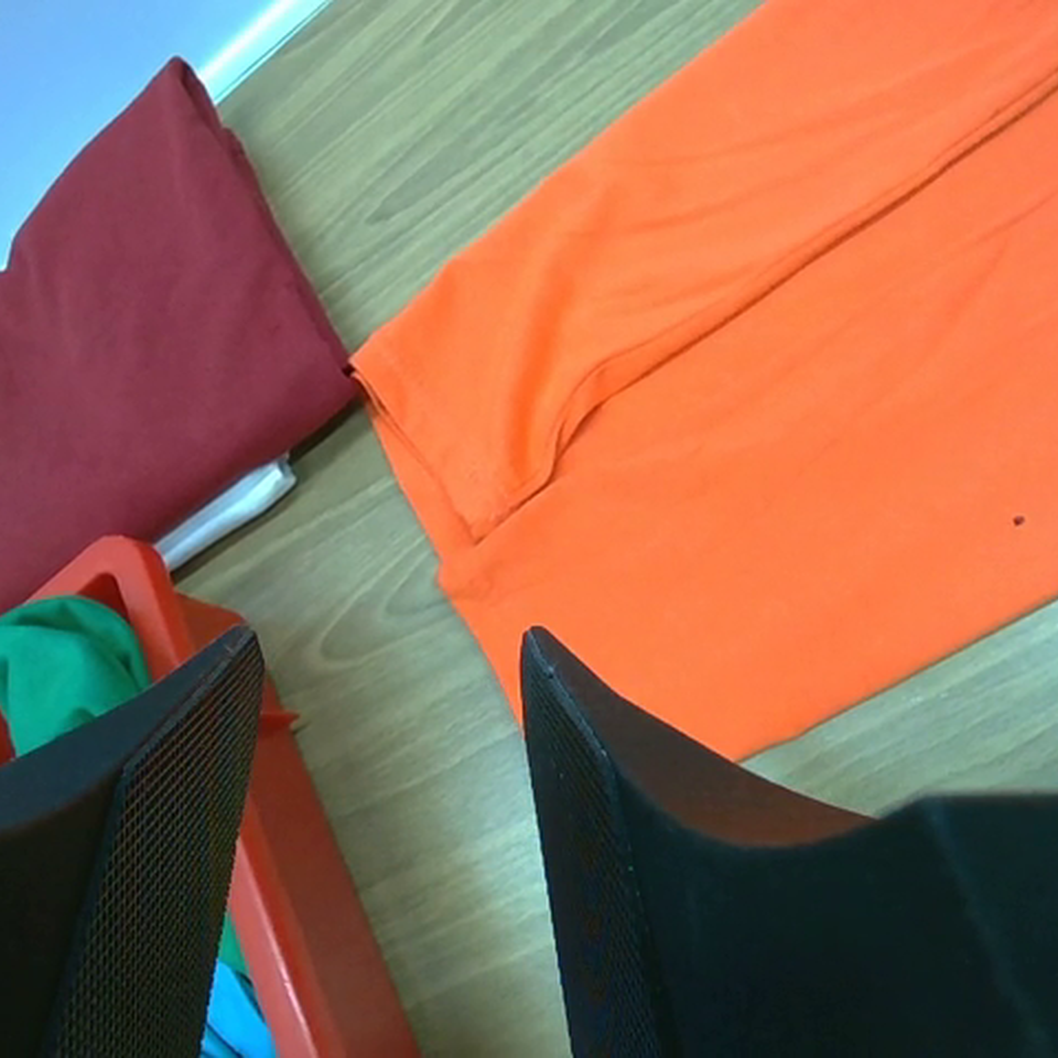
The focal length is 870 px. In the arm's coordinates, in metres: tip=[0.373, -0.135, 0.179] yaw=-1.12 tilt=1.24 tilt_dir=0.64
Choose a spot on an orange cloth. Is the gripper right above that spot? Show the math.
Orange cloth: at (752, 417)
Where the gripper would land: (635, 730)
Error right in the image ≈ 0.049 m
Error up in the image ≈ 0.099 m
Image right, in the arm's axes = (cos(yaw), sin(yaw)) = (cos(-1.12), sin(-1.12)) = (0.436, -0.900)
Image up, in the arm's axes = (-sin(yaw), cos(yaw)) = (0.900, 0.436)
Move = error right × image right + error up × image up = 0.049 × (0.436, -0.900) + 0.099 × (0.900, 0.436) = (0.110, -0.001) m
Target = tip + move = (0.373, -0.135) + (0.110, -0.001) = (0.483, -0.136) m
Length of the move = √(0.110² + (-0.001)²) = 0.110 m
Lined up (within 0.02 m)? 0.110 ≥ 0.02, so no
